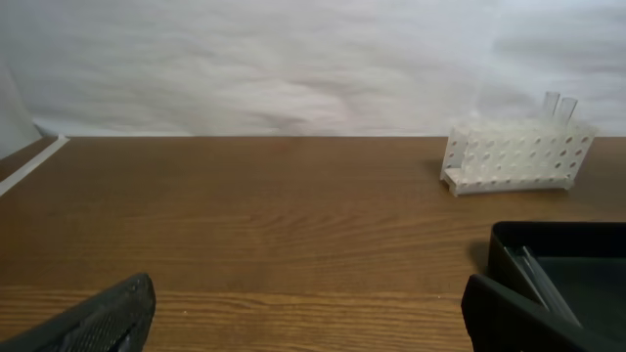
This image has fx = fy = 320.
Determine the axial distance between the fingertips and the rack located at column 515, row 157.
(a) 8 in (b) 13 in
b
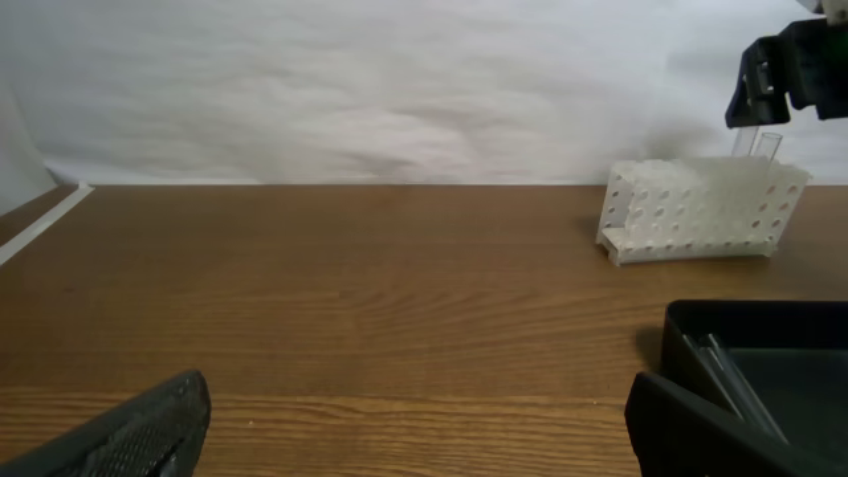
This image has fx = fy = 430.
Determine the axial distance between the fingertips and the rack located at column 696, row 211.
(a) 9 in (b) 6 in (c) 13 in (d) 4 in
c
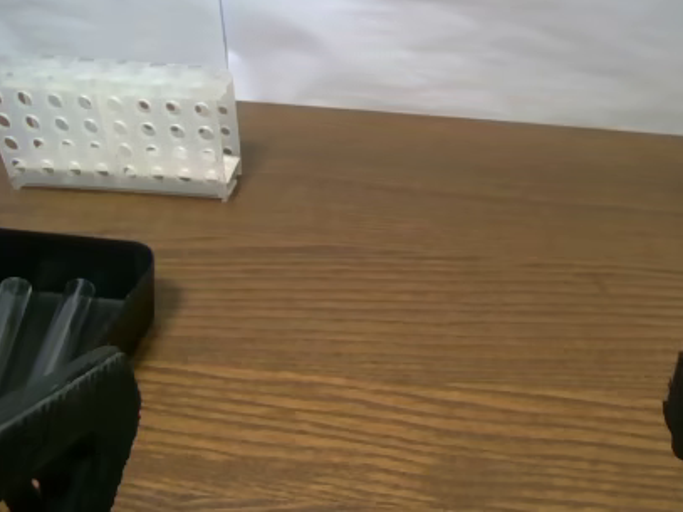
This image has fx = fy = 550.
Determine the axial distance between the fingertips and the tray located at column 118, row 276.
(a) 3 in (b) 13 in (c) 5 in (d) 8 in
d
